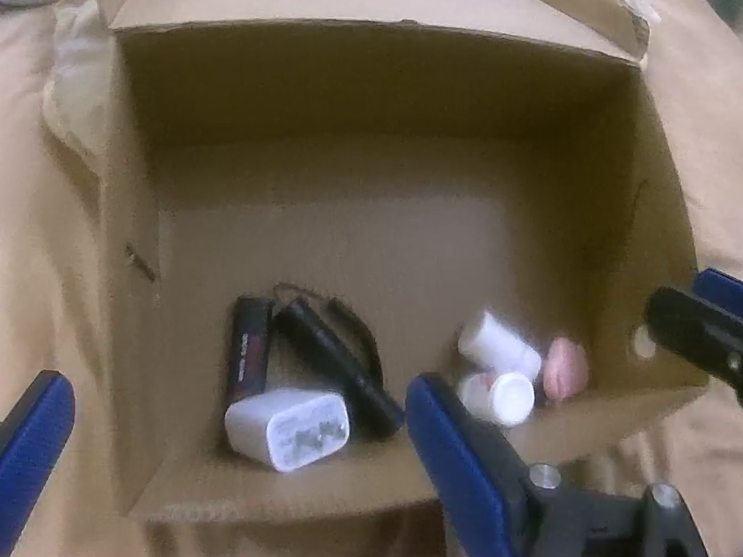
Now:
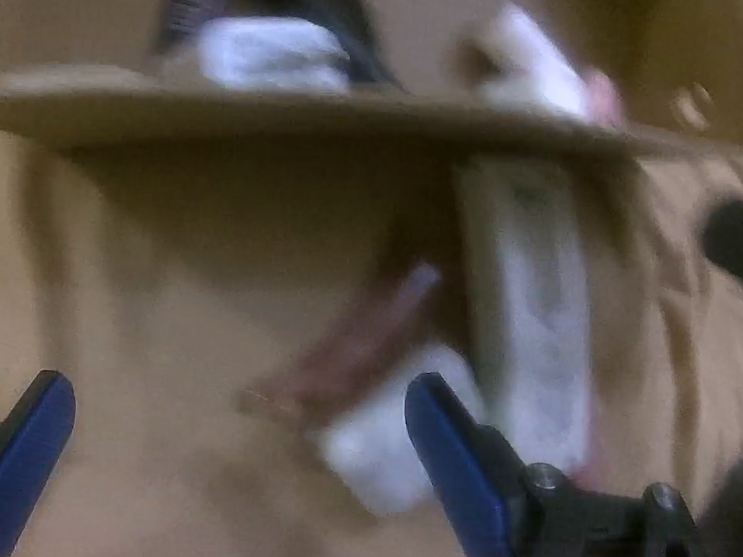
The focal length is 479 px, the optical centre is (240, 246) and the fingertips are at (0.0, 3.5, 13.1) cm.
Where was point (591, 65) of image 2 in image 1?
[560, 329]
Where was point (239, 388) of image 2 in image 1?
out of view
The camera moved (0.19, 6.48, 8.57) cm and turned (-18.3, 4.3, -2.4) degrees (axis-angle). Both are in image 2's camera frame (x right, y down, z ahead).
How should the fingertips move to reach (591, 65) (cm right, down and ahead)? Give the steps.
Match in image 1: (560, 329)
Lens distortion: too large to triangulate
Estimated depth ≈ 17.8 cm
Right of the camera ≈ 17.4 cm
Down from the camera ≈ -9.0 cm
From the fingertips = (right, down, depth) - fingertips = (17.4, -9.0, 17.8) - (0.0, 3.5, 13.1) = (17.4, -12.5, 4.7) cm
Between the fingers? no
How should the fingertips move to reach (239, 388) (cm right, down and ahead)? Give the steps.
Match in image 1: out of view, so can't triangulate
Estimated depth ≈ 14.7 cm
Right of the camera = (x - centre x) × depth / focal length = (239 - 240) × 14.7 / 479 = 0.0 cm
Down from the camera = (y - centre y) × depth / focal length = (388 - 246) × 14.7 / 479 = 4.4 cm
From the fingertips = (right, down, depth) - fingertips = (0.0, 4.4, 14.7) - (0.0, 3.5, 13.1) = (0.0, 0.9, 1.6) cm
Between the fingers? maybe
